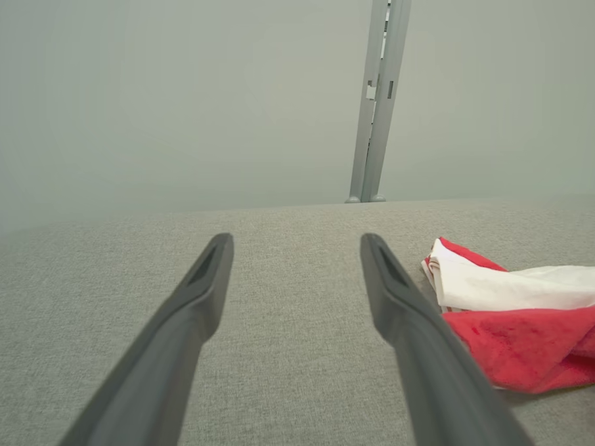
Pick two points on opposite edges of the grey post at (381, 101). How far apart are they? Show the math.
Physical span ~ 7.2 cm
Edges: (362, 99), (394, 103)
Span in the image = sqrt((394 - 362)**2 + (103 - 99)**2) = 32 px
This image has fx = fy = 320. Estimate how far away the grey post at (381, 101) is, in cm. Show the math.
Depth = focal length * physical span / span in the image = 320 * 7.2 / 32 = 72.0 cm
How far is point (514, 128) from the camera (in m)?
0.740
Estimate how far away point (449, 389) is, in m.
0.061
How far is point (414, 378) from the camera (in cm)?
6.9
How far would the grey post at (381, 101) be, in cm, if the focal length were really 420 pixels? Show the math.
Depth = focal length * physical span / span in the image = 420 * 7.2 / 32 = 94.5 cm
